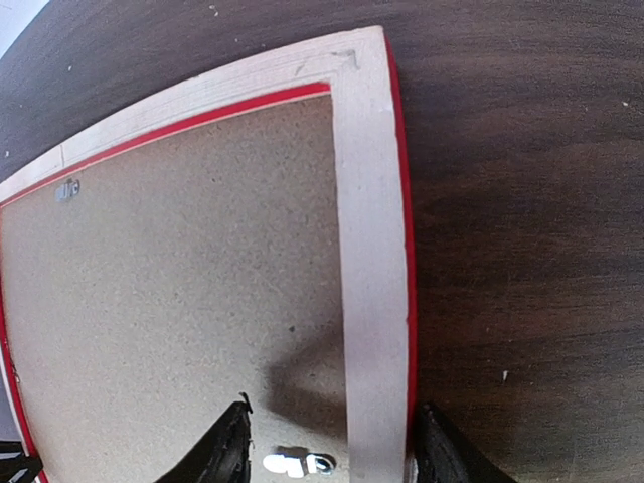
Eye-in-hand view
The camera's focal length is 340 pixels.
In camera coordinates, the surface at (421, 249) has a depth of 0.094 metres.
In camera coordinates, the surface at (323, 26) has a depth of 0.104 metres.
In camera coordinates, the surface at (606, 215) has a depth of 0.074 metres.
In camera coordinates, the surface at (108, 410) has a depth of 0.135 metres.
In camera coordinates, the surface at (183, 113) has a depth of 0.105 metres.
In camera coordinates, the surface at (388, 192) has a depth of 0.082 metres.
